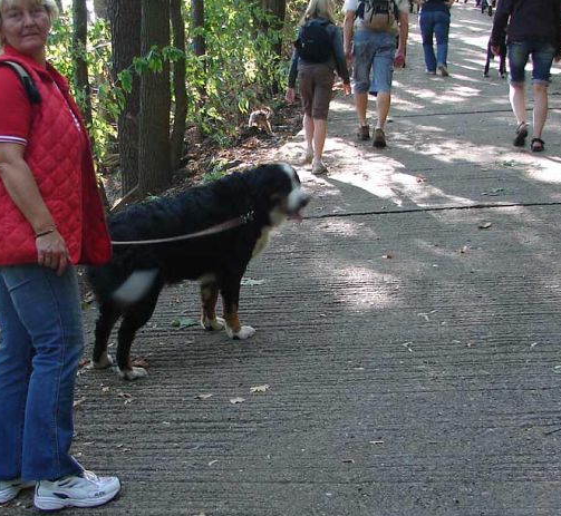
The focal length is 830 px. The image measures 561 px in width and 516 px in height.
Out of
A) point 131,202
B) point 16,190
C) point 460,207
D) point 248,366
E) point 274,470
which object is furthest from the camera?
point 131,202

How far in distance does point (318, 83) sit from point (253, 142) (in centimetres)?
349

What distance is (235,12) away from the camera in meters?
14.0

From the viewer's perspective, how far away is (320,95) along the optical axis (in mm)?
8665

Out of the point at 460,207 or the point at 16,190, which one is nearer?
the point at 16,190

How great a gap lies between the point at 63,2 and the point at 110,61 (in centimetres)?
1358

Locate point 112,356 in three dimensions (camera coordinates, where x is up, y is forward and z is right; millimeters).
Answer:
(-601, 5132, -1034)

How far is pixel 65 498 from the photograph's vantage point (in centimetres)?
346

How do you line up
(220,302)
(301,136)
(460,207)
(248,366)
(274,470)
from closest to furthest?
(274,470), (248,366), (220,302), (460,207), (301,136)

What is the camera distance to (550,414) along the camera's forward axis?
405 centimetres

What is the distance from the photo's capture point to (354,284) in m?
6.06

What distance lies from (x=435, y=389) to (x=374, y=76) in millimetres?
5795

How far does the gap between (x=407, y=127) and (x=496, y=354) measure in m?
6.83

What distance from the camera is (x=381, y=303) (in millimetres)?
5682

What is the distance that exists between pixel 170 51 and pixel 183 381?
3994 mm

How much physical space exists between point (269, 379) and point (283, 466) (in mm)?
965

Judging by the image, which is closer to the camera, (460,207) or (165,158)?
(460,207)

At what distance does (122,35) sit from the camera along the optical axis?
866cm

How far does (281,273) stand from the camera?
6.45m

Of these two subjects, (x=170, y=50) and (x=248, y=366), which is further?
(x=170, y=50)

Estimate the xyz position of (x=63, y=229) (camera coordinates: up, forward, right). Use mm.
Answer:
(113, 3235, -848)

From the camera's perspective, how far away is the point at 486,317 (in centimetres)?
530

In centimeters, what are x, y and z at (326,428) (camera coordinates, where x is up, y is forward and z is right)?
(-83, 409, 22)
